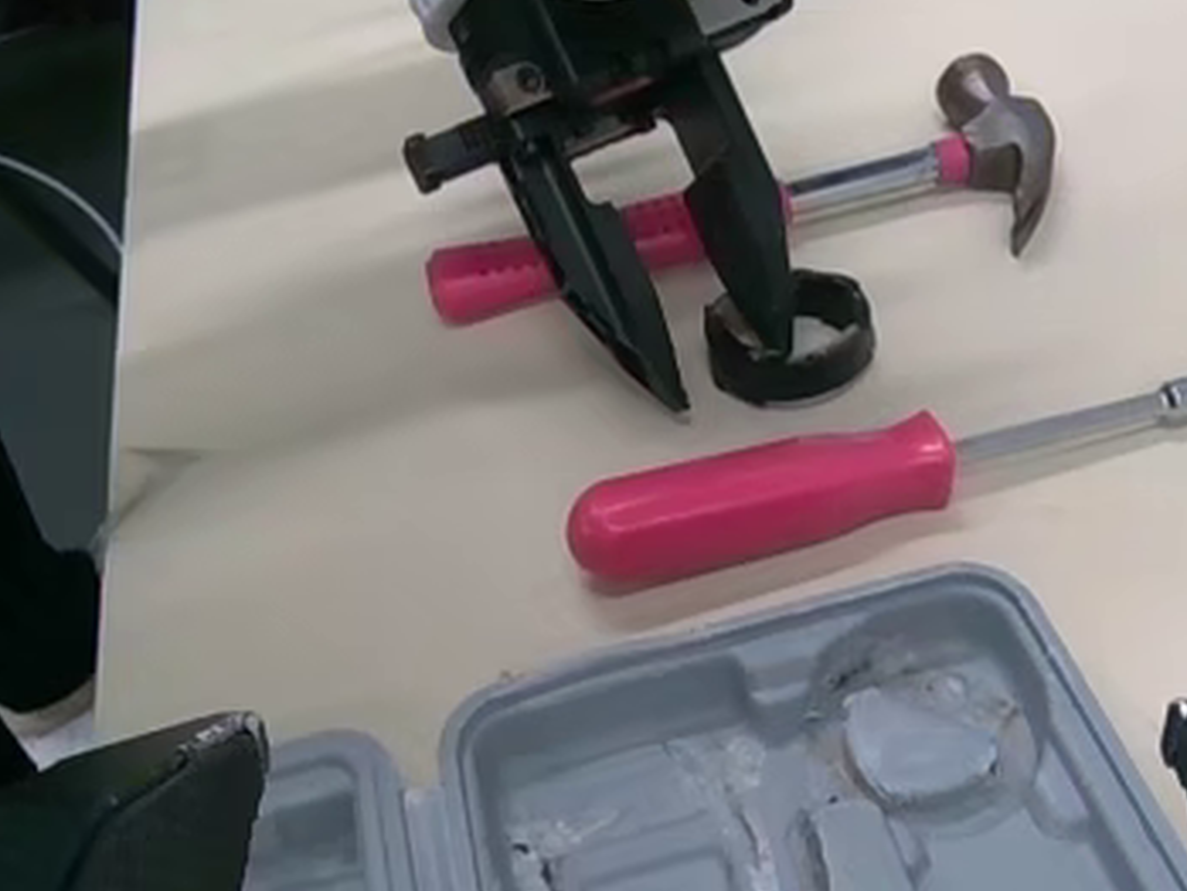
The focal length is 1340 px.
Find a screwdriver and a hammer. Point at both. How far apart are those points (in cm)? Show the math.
Screwdriver: at (692, 518), depth ≈ 29.9 cm
Hammer: at (1001, 147), depth ≈ 37.1 cm
Gap across the image ≈ 14.3 cm
Depth gap = 37.1 - 29.9 = 7.2 cm
Distance = sqrt(gap across the image^2 + depth gap^2) = sqrt(14.3^2 + 7.2^2) = 16.0 cm
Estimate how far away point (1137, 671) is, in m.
0.274
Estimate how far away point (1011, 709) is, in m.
0.262
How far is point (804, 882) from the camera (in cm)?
24.7
